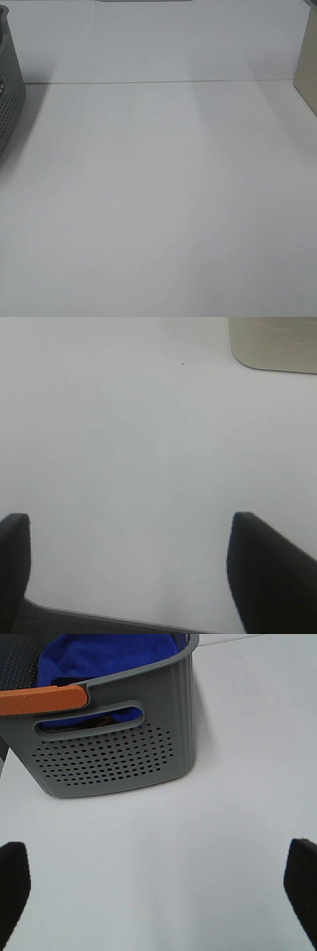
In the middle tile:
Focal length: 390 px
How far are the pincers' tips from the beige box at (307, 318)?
14 inches
